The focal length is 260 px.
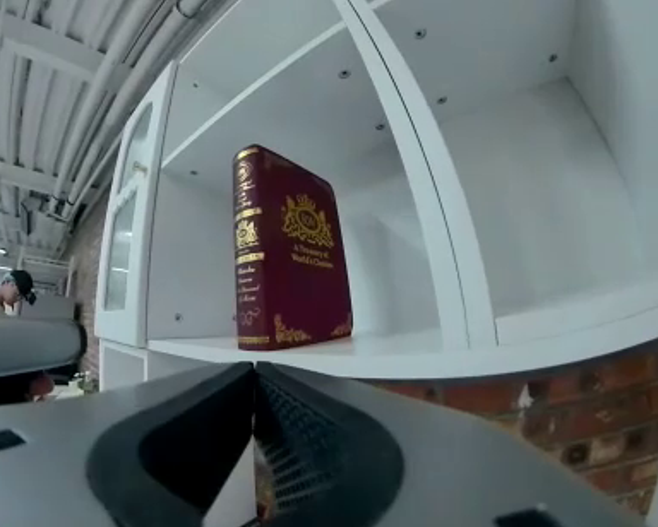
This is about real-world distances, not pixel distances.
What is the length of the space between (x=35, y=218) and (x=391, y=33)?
432.8 centimetres

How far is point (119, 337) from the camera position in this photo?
34.7cm

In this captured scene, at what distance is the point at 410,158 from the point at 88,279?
2577mm

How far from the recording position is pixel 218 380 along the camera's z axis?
0.281ft

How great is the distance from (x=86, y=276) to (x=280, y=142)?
8.089 ft

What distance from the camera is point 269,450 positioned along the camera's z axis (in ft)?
0.303

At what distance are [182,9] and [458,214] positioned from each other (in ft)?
4.258

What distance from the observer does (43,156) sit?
4.911 ft

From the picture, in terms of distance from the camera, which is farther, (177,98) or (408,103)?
(177,98)

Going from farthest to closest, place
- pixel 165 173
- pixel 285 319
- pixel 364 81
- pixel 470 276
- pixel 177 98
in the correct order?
pixel 177 98
pixel 165 173
pixel 364 81
pixel 285 319
pixel 470 276

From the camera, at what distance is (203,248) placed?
44.9cm

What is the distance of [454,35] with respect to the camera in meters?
0.232

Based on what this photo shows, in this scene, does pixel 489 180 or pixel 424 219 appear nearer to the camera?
pixel 424 219

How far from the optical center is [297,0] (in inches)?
14.64

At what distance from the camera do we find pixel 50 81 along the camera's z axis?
89.6cm

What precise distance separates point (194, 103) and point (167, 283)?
1.419ft

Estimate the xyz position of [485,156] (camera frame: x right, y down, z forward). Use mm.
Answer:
(245, -154, 365)

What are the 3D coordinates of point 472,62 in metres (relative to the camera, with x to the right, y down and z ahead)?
(0.199, -0.248, 0.272)

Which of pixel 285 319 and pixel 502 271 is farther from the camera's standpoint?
pixel 502 271

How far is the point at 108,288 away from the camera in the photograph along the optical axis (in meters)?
0.440

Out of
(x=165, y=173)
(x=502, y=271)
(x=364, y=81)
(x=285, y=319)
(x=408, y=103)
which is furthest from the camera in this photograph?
(x=165, y=173)

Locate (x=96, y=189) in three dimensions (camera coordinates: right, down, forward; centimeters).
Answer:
(-221.4, -70.7, 179.3)

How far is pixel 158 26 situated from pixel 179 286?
63.93 inches
